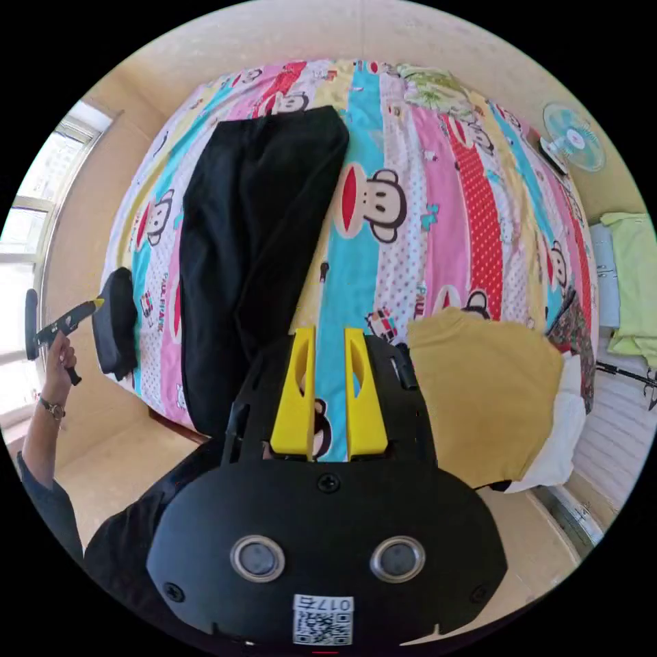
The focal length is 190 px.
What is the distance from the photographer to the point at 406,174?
0.29m

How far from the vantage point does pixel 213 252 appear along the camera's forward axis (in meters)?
0.31

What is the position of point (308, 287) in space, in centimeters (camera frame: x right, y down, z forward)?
(-3.5, -8.5, 32.4)

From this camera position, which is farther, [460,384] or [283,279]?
[283,279]

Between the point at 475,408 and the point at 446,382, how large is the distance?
0.05 meters

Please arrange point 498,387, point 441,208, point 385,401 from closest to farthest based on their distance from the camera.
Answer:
point 385,401 < point 498,387 < point 441,208

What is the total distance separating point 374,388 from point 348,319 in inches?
9.83

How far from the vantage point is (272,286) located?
0.32 meters

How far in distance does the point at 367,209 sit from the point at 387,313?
7.86 inches

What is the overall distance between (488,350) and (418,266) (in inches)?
7.81

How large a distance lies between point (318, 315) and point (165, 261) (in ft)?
1.36

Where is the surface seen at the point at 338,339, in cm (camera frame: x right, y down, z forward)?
(1.5, 0.4, 32.5)

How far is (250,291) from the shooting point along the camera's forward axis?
1.012 ft

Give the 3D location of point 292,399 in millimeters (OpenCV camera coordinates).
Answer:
(-15, 25, 75)

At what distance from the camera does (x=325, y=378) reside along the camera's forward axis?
0.33 meters

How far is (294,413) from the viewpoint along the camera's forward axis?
7.0cm

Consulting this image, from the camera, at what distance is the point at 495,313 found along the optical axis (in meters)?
0.30

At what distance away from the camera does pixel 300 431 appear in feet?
0.21

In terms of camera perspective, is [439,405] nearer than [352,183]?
Yes

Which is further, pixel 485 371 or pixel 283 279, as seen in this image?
pixel 283 279

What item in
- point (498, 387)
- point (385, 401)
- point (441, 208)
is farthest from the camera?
point (441, 208)

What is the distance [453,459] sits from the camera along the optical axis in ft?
0.60

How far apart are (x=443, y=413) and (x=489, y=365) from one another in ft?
0.26
